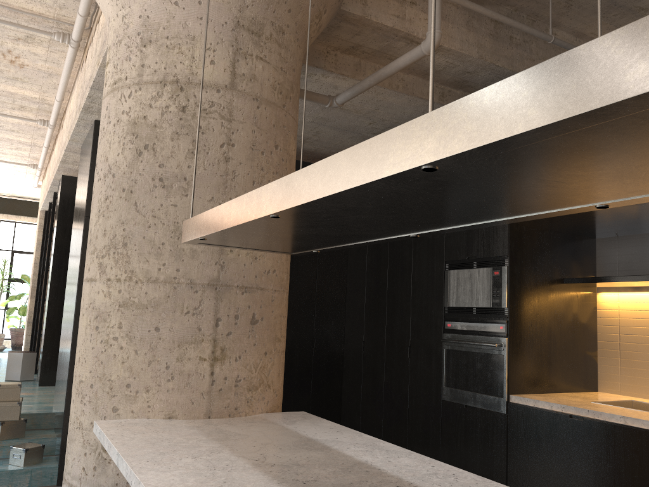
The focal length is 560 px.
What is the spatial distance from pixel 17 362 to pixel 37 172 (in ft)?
11.7

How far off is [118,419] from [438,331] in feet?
9.28

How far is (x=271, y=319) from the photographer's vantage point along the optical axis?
2817mm

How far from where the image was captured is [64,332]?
17.0 ft

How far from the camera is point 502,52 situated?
4.15 m

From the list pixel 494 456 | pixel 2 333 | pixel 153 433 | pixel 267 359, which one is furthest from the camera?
pixel 2 333

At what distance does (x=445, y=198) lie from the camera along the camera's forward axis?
4.05 ft

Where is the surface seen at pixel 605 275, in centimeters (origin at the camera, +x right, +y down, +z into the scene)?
(224, 26, 449)

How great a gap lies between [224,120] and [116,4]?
884 millimetres

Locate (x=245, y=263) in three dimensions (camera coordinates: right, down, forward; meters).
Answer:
(-0.38, 0.10, 2.69)

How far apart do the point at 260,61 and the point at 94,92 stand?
6.55 ft

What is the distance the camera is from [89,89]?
418cm

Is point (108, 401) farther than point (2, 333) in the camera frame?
No

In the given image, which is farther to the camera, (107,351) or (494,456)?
(494,456)

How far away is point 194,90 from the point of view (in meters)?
2.67

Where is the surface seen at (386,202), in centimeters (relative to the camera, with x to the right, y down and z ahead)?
(14, -10, 131)

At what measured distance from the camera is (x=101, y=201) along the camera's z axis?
275cm

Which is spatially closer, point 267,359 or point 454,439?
point 267,359

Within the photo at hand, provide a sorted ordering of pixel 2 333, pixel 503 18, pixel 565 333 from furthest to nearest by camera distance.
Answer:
1. pixel 2 333
2. pixel 565 333
3. pixel 503 18

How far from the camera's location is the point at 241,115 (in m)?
2.74

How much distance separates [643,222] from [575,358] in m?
1.17

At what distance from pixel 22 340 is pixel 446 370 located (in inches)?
391

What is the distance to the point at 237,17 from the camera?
109 inches
